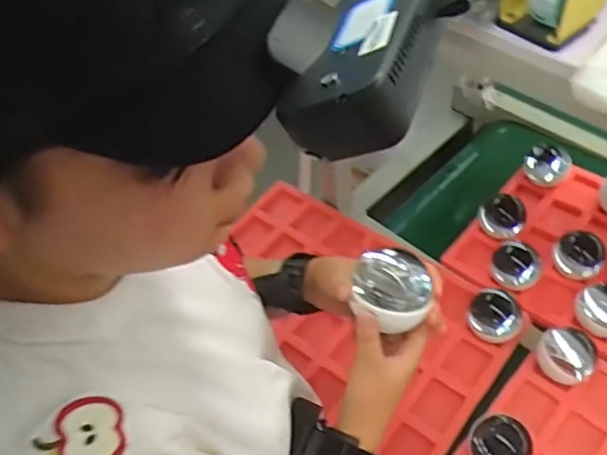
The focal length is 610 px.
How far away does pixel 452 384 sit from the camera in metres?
0.833

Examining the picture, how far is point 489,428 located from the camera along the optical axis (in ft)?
2.433

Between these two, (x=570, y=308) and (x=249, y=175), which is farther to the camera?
(x=570, y=308)

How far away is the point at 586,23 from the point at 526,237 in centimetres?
47.4

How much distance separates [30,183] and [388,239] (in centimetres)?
84.2

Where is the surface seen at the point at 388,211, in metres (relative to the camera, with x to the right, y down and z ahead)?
(0.159, -0.030, 1.141)

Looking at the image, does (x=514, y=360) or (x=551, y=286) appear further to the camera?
(x=551, y=286)

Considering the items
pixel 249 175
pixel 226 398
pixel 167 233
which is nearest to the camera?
pixel 167 233

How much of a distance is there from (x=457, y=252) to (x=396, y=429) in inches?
13.27

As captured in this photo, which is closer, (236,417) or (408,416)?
(236,417)

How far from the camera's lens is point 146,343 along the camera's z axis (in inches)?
15.87

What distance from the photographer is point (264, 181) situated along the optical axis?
1.056m

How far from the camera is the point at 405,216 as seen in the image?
1149 mm

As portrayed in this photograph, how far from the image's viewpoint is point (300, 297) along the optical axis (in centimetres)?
63.4

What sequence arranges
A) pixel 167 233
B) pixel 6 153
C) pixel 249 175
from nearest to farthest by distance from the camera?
pixel 6 153 < pixel 167 233 < pixel 249 175

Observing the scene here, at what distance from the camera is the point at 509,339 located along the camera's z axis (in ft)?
2.778

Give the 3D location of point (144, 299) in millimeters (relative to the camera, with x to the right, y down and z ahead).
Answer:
(-108, 49, 421)

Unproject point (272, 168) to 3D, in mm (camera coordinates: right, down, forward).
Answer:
(-53, -101, 1054)

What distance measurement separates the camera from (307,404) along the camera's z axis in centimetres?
58.5

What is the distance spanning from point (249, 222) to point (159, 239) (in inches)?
28.44

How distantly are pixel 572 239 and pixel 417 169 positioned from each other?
0.380 metres

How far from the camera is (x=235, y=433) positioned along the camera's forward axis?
46.0 centimetres

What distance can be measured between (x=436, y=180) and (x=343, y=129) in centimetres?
99.7
